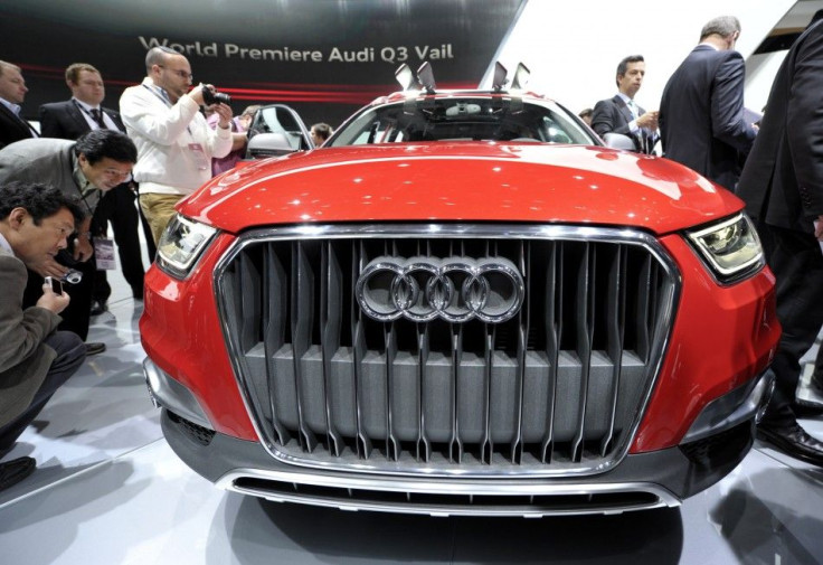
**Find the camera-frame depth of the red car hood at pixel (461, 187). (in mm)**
The camera sees the red car hood at pixel (461, 187) at a depth of 1545 mm.

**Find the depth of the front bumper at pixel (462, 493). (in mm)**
The camera sees the front bumper at pixel (462, 493) at a depth of 1531 mm.

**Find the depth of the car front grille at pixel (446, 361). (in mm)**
The camera sees the car front grille at pixel (446, 361) at a depth of 1522 mm.

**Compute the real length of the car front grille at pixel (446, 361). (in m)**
From one end to the other, the car front grille at pixel (446, 361) is roughly 1.122 m.

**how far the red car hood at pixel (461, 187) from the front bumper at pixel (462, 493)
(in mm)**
The real-world distance between the red car hood at pixel (461, 187) and the front bumper at pixel (462, 493) is approximately 783 mm.

